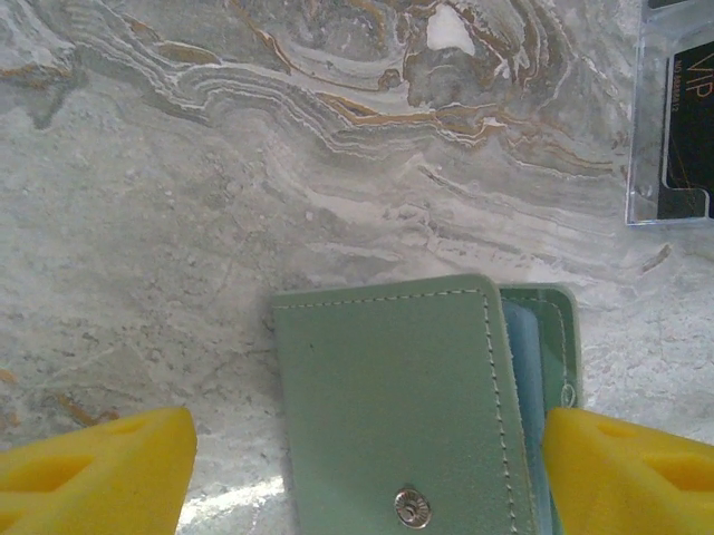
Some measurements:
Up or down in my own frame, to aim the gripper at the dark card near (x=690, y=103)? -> up
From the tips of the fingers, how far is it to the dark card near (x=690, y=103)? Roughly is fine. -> 0.22 m
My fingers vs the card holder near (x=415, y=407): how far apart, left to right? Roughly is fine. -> right by 0.01 m
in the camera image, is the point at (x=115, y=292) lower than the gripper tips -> no
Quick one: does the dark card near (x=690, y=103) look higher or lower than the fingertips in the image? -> higher
